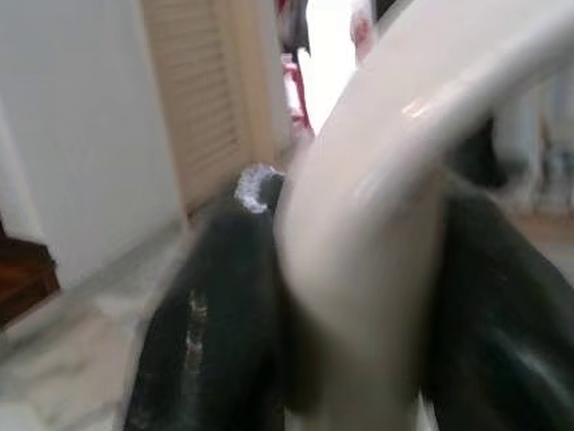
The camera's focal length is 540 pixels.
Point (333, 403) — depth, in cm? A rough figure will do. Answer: About 7 cm from the camera.
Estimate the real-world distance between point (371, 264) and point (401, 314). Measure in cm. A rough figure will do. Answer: Estimated: 1 cm.
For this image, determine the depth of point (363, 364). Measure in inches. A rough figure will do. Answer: About 3 in from the camera.
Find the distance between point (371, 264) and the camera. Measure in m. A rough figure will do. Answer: Somewhere near 0.06 m.
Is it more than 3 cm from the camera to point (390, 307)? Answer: yes
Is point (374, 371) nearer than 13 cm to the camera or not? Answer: yes
